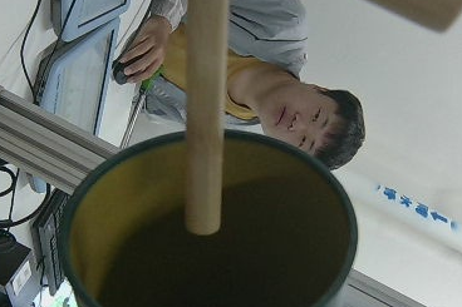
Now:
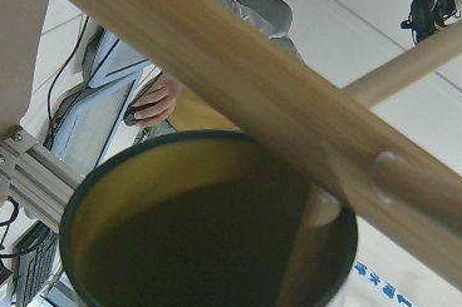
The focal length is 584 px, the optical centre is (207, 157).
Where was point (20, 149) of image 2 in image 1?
out of view
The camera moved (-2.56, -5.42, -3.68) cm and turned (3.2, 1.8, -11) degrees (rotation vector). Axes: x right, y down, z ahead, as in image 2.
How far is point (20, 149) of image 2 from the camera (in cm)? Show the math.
Match in image 1: out of view, so can't triangulate
Depth ≈ 54.9 cm
